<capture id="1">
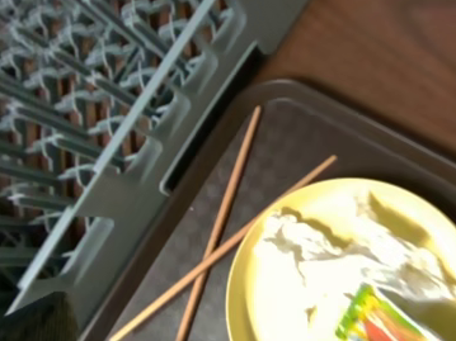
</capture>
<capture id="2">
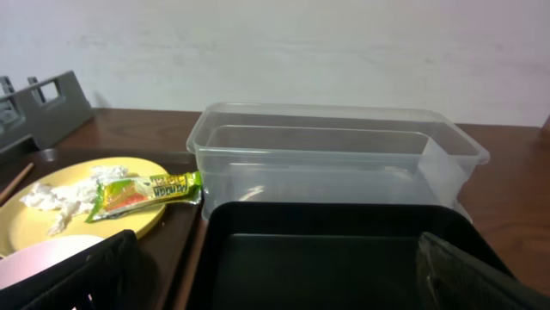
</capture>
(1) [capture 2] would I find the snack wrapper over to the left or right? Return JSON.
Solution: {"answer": "left"}
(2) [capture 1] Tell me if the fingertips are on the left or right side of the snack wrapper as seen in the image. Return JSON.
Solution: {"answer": "left"}
